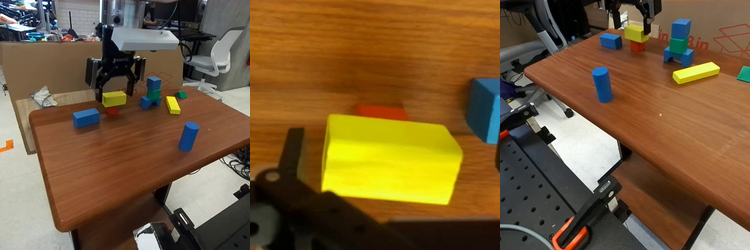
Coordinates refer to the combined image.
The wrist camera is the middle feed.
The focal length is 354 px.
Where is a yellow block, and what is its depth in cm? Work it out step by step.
Position in the image: (391, 162)
Opposite edges: (322, 153), (460, 166)
Size in pixels = √((460 − 322)² + (166 − 153)²) = 139 px
True size ≈ 6.1 cm
Depth = focal length × true size / size in pixels = 354 × 6.1 / 139 = 15.5 cm
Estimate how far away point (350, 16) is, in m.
0.190
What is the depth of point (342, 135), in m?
0.156
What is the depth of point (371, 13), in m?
0.190
